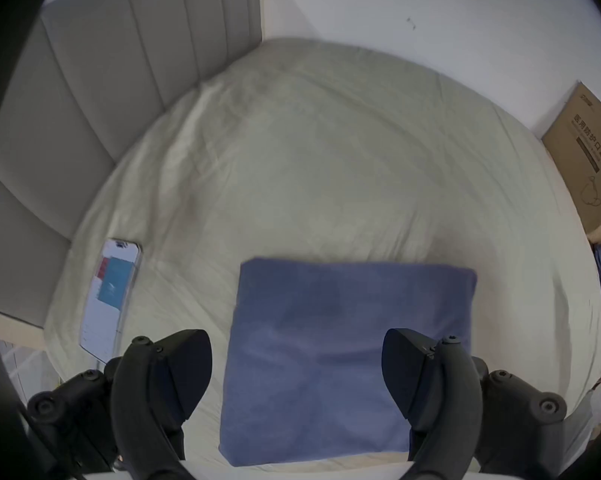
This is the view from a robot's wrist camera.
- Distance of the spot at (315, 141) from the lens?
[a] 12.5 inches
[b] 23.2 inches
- [a]
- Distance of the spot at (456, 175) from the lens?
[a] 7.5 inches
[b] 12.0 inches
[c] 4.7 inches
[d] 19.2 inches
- [b]
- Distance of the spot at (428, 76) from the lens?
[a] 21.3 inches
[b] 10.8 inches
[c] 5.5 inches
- [a]
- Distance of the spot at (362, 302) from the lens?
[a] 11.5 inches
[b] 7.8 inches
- [b]
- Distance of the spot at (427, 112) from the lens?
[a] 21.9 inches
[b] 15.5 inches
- [b]
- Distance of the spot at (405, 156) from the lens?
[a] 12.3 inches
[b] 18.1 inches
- [a]
